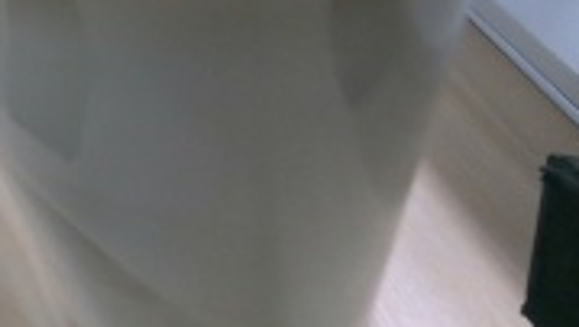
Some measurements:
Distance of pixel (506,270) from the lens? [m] 0.202m
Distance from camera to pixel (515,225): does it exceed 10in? no
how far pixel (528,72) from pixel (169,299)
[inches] 6.6in
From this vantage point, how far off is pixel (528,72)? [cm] 24.8cm
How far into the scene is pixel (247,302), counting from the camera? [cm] 12.7cm
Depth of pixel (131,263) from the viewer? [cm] 11.8cm
